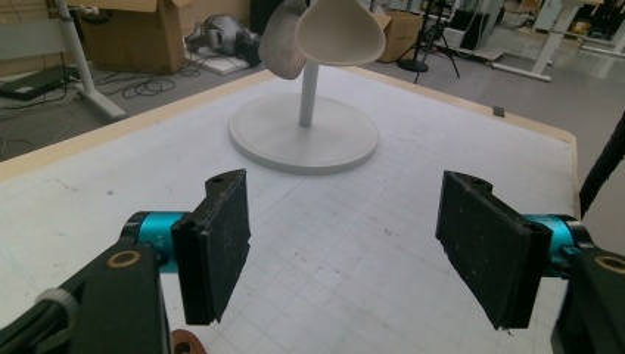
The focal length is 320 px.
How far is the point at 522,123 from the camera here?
1.940 feet

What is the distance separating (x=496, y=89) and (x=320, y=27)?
2808 millimetres

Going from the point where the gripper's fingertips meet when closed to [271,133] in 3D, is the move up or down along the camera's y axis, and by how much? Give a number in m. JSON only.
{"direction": "up", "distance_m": 0.063}

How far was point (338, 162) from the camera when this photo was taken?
38.5 centimetres

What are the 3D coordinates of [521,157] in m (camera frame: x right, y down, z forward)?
(0.309, -0.027, 0.467)

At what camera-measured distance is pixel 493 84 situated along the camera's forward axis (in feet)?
8.82

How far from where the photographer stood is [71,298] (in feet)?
0.20

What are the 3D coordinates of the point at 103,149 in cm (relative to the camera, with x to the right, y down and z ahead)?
(-24.9, -3.1, 38.1)

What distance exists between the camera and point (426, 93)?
651mm

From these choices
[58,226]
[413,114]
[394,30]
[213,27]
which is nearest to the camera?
[58,226]

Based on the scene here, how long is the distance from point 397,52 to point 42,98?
8.424 ft

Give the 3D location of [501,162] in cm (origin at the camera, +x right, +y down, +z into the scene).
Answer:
(26.9, -1.8, 44.8)

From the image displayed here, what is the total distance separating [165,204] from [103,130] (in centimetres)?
18.3

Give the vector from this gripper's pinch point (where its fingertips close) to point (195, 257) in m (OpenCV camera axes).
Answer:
(-0.036, 0.011, -0.044)

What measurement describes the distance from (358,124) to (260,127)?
5.64 inches

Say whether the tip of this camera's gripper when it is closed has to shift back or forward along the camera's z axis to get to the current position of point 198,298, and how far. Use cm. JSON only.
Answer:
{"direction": "back", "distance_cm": 4.1}

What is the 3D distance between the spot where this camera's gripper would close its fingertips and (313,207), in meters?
0.22

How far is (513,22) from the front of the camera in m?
3.59

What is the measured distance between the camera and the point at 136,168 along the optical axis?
35.8 cm

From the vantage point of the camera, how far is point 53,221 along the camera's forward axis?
0.939ft

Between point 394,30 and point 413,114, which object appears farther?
point 394,30

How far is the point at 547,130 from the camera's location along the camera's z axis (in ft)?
1.88

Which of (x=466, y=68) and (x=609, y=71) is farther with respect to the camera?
(x=609, y=71)

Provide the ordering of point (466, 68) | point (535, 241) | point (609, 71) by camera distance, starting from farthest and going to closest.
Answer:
1. point (609, 71)
2. point (466, 68)
3. point (535, 241)

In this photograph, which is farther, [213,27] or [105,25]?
[213,27]

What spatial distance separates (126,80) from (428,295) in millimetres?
2214

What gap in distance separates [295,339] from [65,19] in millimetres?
1882
